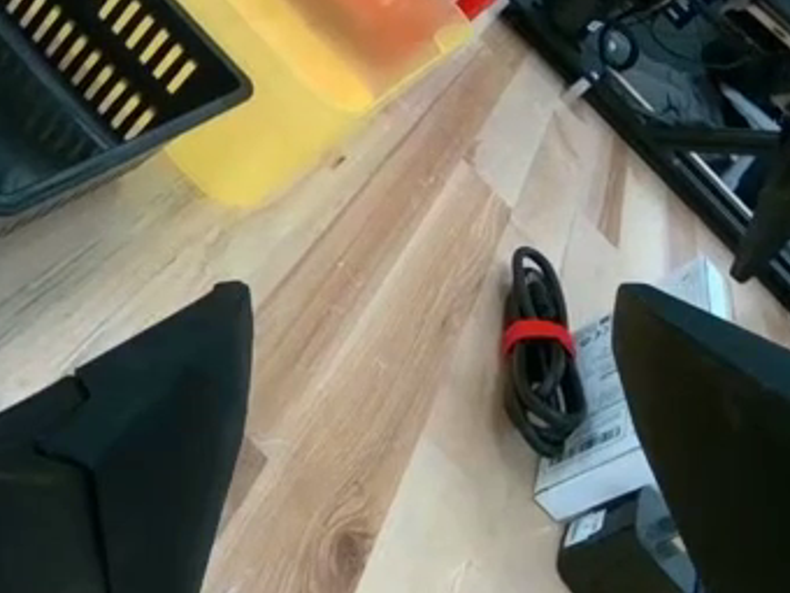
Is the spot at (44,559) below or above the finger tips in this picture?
Below.

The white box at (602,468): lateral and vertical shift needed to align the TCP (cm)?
Right: 7.8 centimetres / down: 14.4 centimetres.

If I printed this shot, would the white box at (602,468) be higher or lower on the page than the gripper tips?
Lower.

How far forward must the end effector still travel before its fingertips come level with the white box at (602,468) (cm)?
~13.9 centimetres.

